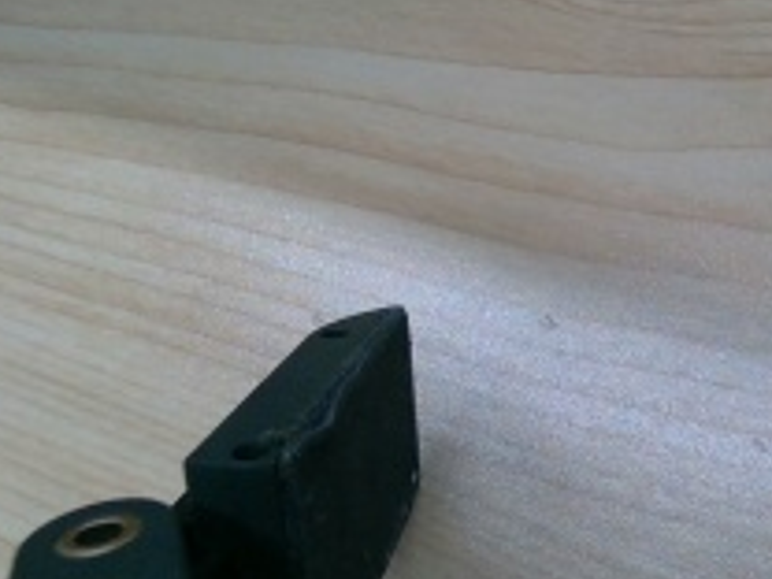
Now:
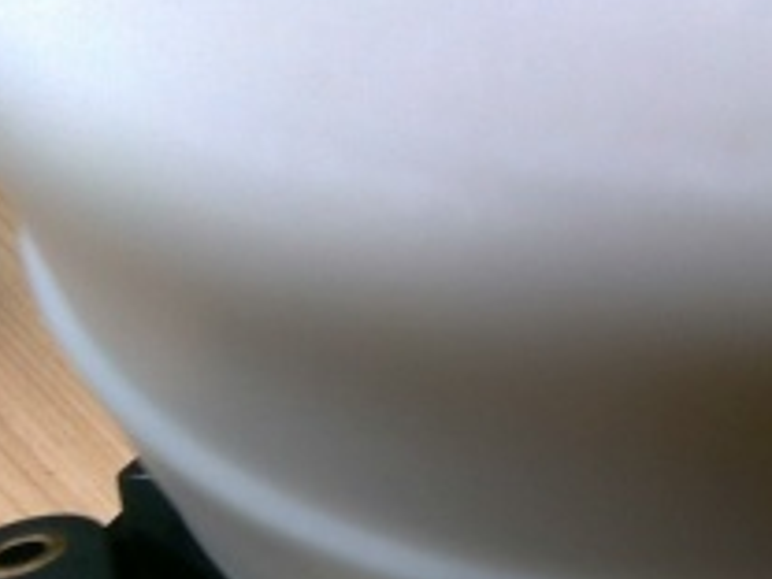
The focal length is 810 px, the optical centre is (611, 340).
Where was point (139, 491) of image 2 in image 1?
on the gripper
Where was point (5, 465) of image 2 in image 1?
out of view
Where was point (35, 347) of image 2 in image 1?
out of view
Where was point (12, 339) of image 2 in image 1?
out of view
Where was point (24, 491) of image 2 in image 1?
out of view
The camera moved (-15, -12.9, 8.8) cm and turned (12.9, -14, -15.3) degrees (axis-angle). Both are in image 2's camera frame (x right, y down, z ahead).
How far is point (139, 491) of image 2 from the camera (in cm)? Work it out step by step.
In image 1: it moves with the camera, so can't triangulate
Estimated depth ≈ 7.6 cm
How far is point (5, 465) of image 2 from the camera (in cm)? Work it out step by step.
In image 1: out of view, so can't triangulate
Estimated depth ≈ 15.6 cm
